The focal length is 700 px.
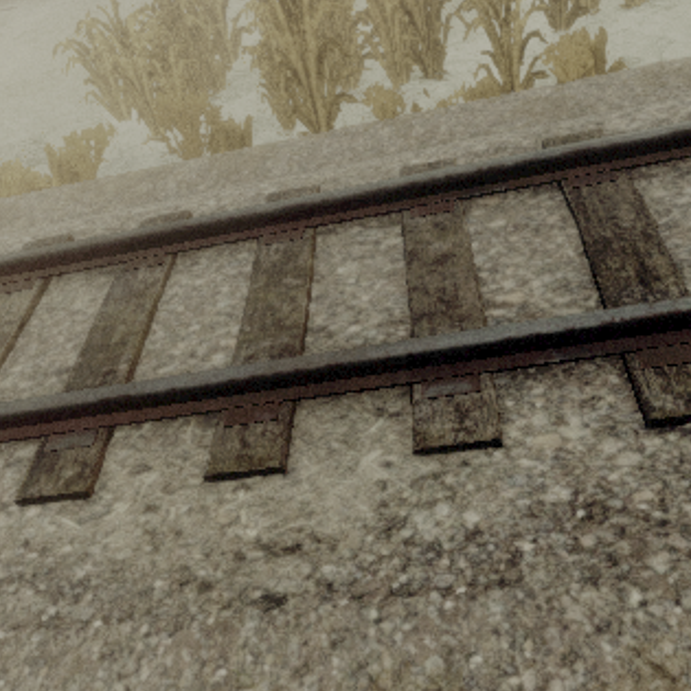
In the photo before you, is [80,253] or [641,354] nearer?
[641,354]

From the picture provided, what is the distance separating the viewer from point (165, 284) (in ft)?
15.3

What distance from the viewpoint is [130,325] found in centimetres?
433

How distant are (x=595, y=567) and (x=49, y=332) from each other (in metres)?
3.57

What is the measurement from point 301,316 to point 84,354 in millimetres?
1358

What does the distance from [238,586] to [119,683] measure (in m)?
0.58

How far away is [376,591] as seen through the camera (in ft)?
9.52

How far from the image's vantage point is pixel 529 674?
2.55 m

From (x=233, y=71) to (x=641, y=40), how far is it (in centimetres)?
536

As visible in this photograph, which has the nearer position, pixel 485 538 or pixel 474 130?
pixel 485 538

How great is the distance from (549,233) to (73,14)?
14113mm

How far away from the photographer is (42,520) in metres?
3.42

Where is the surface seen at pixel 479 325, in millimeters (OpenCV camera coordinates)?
(686, -108, 3583)

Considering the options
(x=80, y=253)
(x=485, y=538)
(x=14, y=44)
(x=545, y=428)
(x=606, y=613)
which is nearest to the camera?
(x=606, y=613)

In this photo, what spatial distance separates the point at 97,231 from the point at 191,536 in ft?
10.3

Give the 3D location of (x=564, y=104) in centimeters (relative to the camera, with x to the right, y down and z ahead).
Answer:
(173, -191, 543)

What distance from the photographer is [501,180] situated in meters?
4.41

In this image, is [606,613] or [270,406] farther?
[270,406]

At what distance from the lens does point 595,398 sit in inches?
124

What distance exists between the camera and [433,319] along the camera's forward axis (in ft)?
12.1

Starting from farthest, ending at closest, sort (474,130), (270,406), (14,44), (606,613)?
1. (14,44)
2. (474,130)
3. (270,406)
4. (606,613)

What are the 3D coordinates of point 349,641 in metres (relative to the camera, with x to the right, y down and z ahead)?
(0.02, 1.15, 2.80)

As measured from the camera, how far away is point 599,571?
2728 mm
